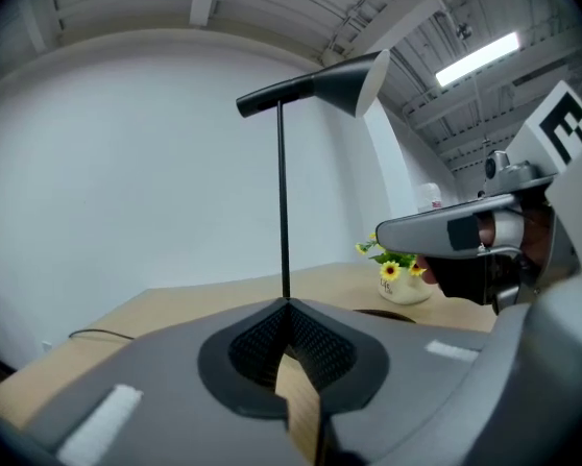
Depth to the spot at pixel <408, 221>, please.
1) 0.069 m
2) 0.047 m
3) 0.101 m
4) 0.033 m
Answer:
3
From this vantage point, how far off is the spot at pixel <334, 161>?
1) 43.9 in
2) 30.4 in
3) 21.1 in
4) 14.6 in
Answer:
1
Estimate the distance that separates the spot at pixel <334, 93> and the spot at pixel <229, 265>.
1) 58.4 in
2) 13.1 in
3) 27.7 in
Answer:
3
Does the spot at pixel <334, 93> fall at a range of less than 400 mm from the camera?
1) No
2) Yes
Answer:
2
